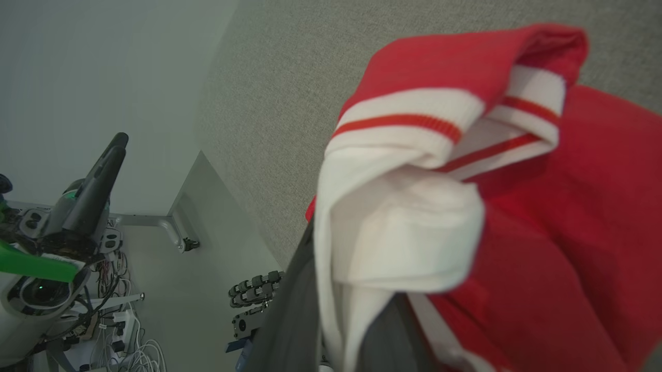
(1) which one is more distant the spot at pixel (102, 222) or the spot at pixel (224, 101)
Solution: The spot at pixel (224, 101)
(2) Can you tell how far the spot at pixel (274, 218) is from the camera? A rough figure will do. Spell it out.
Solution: Twenty-eight centimetres
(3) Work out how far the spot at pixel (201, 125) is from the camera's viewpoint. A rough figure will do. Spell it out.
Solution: Forty-four centimetres
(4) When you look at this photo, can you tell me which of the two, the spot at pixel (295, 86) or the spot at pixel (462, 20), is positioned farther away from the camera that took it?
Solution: The spot at pixel (295, 86)
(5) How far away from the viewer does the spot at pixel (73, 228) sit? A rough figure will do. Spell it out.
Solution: Twenty-one centimetres
